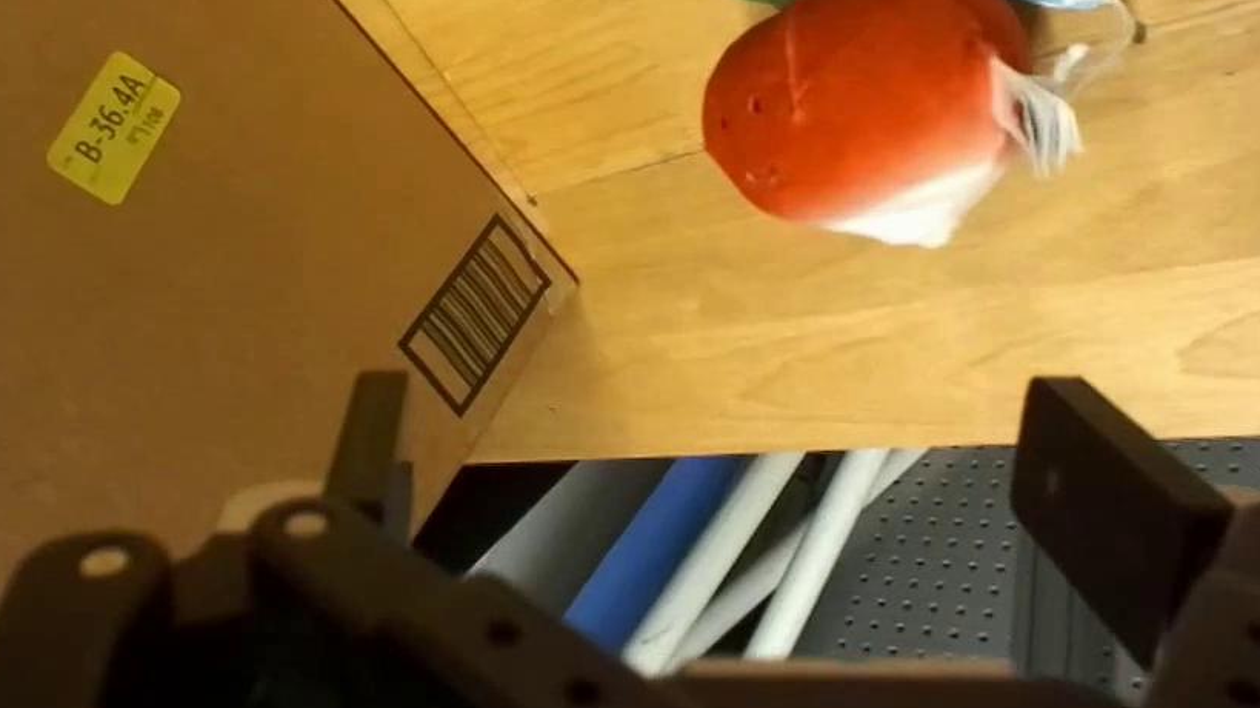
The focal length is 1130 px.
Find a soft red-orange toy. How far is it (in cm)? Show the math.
Position in the image: (879, 102)
Edge pixels: (749, 200), (1019, 21)
Span in the image = sqrt((1019 - 749)^2 + (200 - 21)^2) = 324 px
True span: about 7.8 cm
Depth = focal length * true span / span in the image = 1130 * 7.8 / 324 = 27.2 cm
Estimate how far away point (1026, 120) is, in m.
0.260
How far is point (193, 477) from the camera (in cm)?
34.6
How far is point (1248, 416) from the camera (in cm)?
35.4
